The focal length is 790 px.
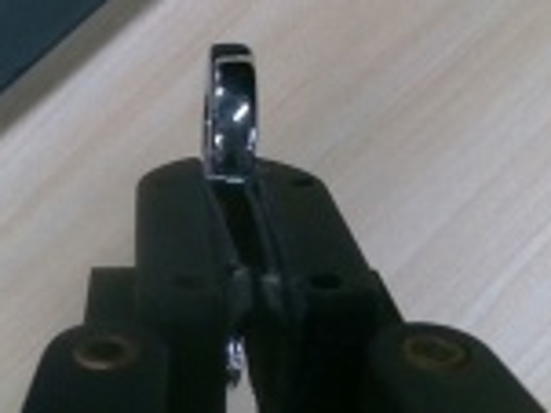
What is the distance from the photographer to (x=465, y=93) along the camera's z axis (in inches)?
9.23

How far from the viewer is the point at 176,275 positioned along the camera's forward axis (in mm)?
83

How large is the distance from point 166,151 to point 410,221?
0.073 metres

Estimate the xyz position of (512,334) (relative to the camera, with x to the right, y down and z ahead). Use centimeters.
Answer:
(6.8, 3.7, 24.7)

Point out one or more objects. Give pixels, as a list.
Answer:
- small shiny metal ring [235, 107]

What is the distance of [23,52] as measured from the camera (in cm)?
19.4

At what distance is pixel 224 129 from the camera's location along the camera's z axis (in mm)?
114

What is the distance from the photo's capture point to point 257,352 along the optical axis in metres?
0.094

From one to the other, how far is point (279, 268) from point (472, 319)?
166 mm

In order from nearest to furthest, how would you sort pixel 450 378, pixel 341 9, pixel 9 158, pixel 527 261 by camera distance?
pixel 450 378, pixel 9 158, pixel 341 9, pixel 527 261

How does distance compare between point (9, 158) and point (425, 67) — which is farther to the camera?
point (425, 67)

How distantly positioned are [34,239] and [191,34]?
0.224 ft

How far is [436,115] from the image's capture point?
0.762 ft

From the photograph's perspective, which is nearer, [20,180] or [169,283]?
[169,283]

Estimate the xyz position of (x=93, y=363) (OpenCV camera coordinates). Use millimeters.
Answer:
(-17, 14, 71)

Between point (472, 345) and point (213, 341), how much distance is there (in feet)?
0.081

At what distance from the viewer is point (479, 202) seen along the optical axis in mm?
239

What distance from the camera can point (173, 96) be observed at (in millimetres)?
209
